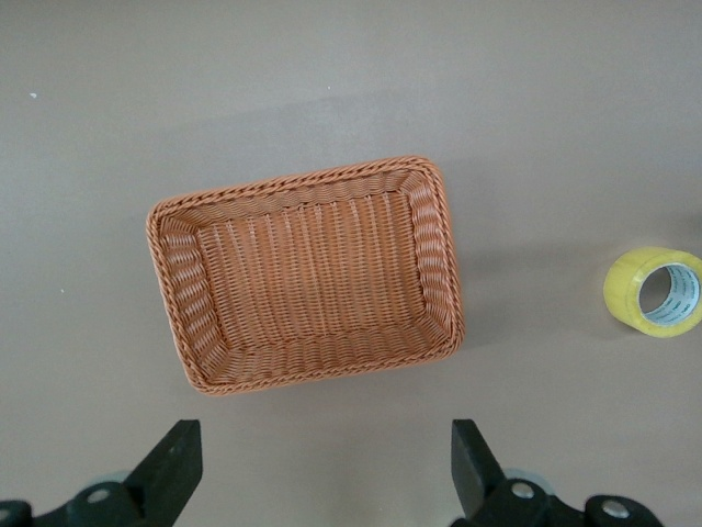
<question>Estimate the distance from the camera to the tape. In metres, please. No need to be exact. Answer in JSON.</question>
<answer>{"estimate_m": 0.56}</answer>
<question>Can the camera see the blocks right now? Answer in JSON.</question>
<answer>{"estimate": false}</answer>
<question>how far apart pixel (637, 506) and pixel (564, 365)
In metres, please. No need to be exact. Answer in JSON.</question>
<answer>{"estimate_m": 0.54}</answer>
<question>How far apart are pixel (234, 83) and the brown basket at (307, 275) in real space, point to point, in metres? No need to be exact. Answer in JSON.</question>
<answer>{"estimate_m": 0.25}</answer>
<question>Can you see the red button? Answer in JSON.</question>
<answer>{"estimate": false}</answer>
